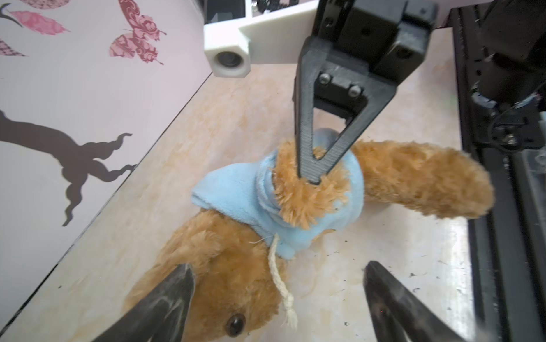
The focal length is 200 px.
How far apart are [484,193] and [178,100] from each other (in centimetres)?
76.0

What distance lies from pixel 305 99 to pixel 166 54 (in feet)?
2.30

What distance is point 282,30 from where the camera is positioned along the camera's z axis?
0.453ft

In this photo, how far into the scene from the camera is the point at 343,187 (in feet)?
0.41

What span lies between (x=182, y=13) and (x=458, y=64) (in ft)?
2.63

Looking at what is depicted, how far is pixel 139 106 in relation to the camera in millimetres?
584

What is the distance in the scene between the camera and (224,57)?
14.4cm

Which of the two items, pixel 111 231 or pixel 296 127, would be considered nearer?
pixel 296 127

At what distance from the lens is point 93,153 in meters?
0.51

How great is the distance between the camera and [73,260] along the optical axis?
0.44 meters

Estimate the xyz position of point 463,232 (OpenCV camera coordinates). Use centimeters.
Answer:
(23.9, 7.2, 24.2)

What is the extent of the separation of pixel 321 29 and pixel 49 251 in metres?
0.69

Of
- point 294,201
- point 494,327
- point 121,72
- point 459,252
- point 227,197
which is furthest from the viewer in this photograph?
point 121,72

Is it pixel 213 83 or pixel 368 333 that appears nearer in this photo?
pixel 368 333

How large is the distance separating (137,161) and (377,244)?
0.65 meters

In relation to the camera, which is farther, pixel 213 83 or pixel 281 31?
pixel 213 83

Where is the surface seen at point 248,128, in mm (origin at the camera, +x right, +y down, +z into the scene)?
(-60, -100, 485)

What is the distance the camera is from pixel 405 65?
109 millimetres

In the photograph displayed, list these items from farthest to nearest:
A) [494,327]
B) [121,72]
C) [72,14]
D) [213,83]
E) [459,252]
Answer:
[213,83] > [121,72] > [72,14] > [459,252] > [494,327]

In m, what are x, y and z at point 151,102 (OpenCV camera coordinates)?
(-0.378, -0.199, 0.608)

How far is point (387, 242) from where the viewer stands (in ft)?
0.86

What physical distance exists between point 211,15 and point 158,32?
2.098ft

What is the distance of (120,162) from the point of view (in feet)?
1.83
